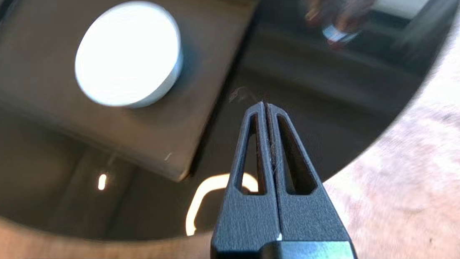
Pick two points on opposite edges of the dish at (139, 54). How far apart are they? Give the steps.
Actual size ≈ 12.9 cm
Edge pixels: (76, 54), (182, 54)
Size in the image = 182 − 76 = 106 px
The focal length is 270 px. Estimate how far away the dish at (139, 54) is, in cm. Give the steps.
Depth = focal length × actual size / size in the image = 270 × 12.9 / 106 = 32.9 cm
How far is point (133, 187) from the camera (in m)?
0.32
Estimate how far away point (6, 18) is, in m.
0.41
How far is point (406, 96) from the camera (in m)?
0.31
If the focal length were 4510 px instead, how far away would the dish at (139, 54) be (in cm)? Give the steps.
Depth = focal length × actual size / size in the image = 4510 × 12.9 / 106 = 548.9 cm
